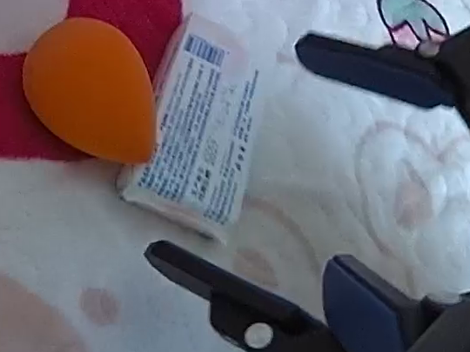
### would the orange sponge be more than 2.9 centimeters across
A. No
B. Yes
B

